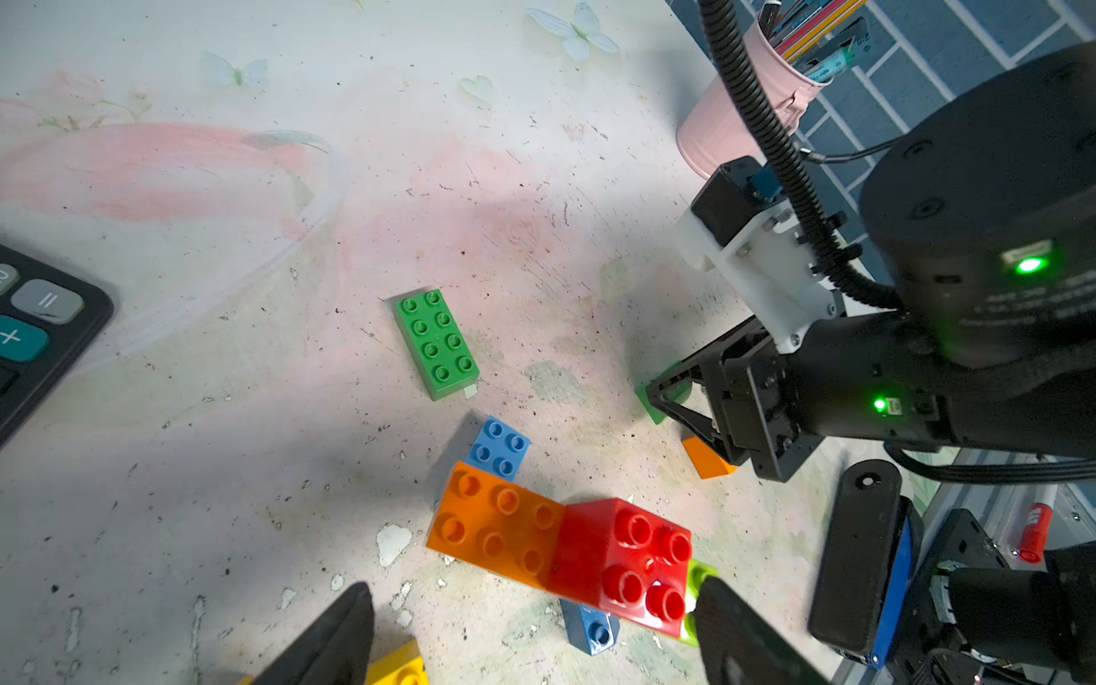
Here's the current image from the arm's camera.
The lego near (431, 336): how wide?
Answer: 33 mm
Report the longest visible dimension of the orange brick near (496, 524).
(A) 88 mm (B) 47 mm
Answer: B
how long is the lego near (431, 336) actually, not in the image
(A) 107 mm (B) 64 mm
Answer: B
What depth would a depth sensor at the camera report for the lego near (431, 336)?
(A) 849 mm (B) 248 mm (C) 374 mm (D) 564 mm
Answer: B
As seen in the photo, which lies farther from the camera: the pink cup or the orange brick near (496, 524)?
(A) the orange brick (B) the pink cup
Answer: B
